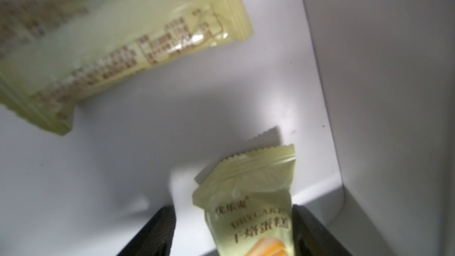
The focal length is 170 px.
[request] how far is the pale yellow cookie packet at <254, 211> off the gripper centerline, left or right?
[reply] 1.0 centimeters right to line up with the pale yellow cookie packet at <254, 211>.
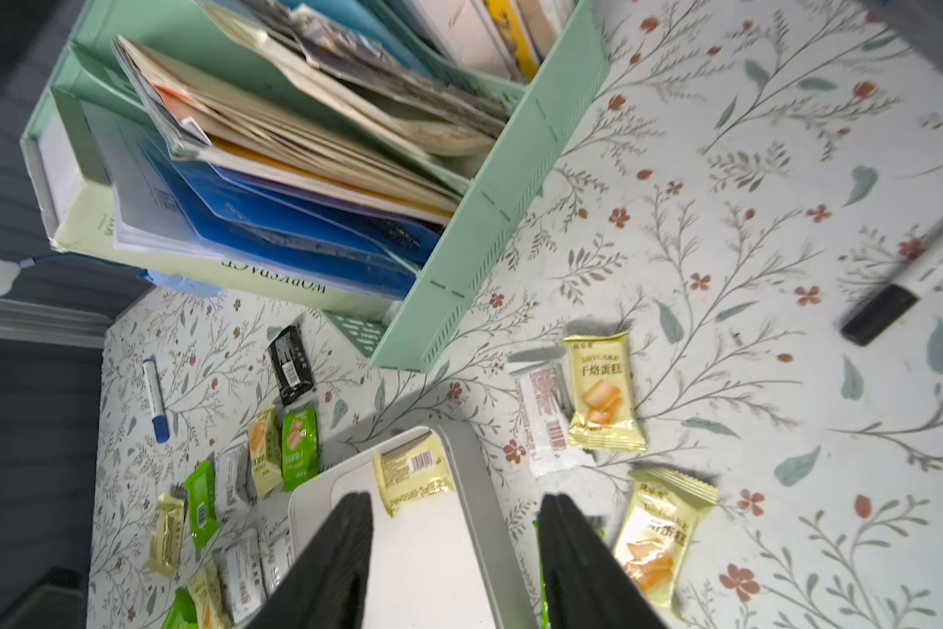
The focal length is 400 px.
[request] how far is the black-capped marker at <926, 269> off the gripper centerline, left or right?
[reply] 27.3 centimeters right to line up with the black-capped marker at <926, 269>.
